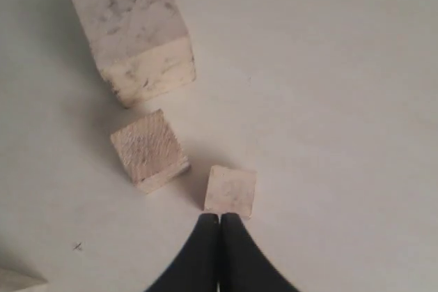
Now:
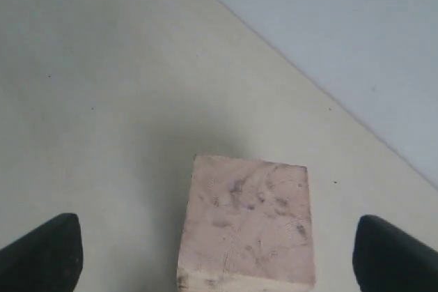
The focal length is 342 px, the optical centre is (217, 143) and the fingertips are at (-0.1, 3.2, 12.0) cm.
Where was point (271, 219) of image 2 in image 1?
[146, 9]
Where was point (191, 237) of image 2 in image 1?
[98, 49]
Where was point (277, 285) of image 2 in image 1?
[169, 49]
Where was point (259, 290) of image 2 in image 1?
[163, 62]
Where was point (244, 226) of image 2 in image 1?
[130, 24]
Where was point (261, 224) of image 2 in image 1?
[140, 16]
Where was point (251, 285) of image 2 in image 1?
[155, 60]
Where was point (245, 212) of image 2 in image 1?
[126, 15]
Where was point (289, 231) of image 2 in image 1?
[161, 10]
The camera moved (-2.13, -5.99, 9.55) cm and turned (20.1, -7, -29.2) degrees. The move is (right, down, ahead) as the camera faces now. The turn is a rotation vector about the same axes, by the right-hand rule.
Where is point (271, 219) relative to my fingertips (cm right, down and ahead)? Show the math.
In image 1: (146, 9)
Lens distortion: small
Without the rotation = (146, 9) rotated by (-20.1, 7, 29.2) degrees = (230, 126)
Shift in y = 126 - 219 = -93 px
Pixels from centre = 126 - 143 = -17 px
Depth = (focal length * move down - pixels from centre * move ahead) / shift = (342 * (-5.99) - (-17) * 9.55) / (-93) = (-2048.58 - (-162.35)) / (-93) = -1886.23 / (-93) = 20.3 cm
Right of the camera = (x - centre x) * depth / focal length = (271 - 217) * 20.3 / 342 = 3.2 cm
Down from the camera = (y - centre y) * depth / focal length = (219 - 143) * 20.3 / 342 = 4.5 cm
Offset = (right, down, depth) - fingertips = (3.2, 4.5, 20.3) - (-0.1, 3.2, 12.0) = (3.3, 1.3, 8.3) cm
Would the fingertips close on that exact spot? no
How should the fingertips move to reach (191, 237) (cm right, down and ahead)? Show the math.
In image 1: (98, 49)
Lens distortion: small
Without the rotation = (98, 49) rotated by (-20.1, 7, 29.2) degrees = (174, 135)
Shift in y = 135 - 237 = -102 px
Pixels from centre = 135 - 143 = -8 px
Depth = (focal length * move down - pixels from centre * move ahead) / shift = (342 * (-5.99) - (-8) * 9.55) / (-102) = (-2048.58 - (-76.4)) / (-102) = -1972.18 / (-102) = 19.3 cm
Right of the camera = (x - centre x) * depth / focal length = (191 - 217) * 19.3 / 342 = -1.5 cm
Down from the camera = (y - centre y) * depth / focal length = (237 - 143) * 19.3 / 342 = 5.3 cm
Offset = (right, down, depth) - fingertips = (-1.5, 5.3, 19.3) - (-0.1, 3.2, 12.0) = (-1.4, 2.1, 7.3) cm
Would the fingertips close on that exact spot? no
